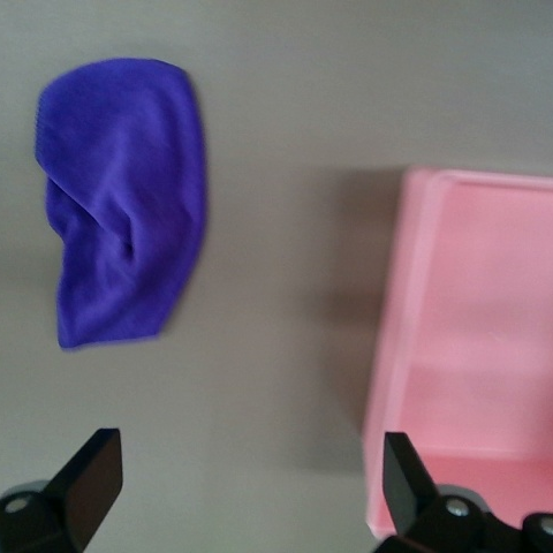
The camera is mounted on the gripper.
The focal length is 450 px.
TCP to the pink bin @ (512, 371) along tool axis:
27.1 cm.
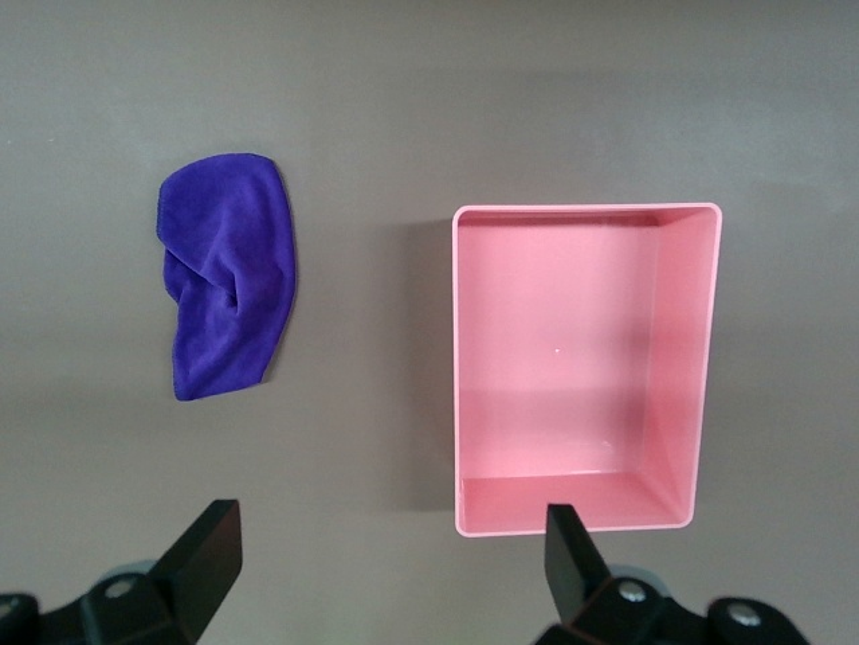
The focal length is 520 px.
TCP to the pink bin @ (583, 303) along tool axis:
41.1 cm.
